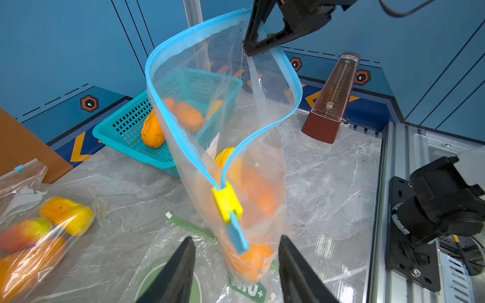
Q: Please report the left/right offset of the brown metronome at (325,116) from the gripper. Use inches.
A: Right by 9 inches.
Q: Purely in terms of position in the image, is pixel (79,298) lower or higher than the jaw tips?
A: Lower.
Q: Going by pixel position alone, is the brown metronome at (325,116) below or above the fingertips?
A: Above.
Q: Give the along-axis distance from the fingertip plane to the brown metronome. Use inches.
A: 15 inches.
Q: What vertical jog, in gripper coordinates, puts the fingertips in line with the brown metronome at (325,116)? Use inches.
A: Down by 2 inches.
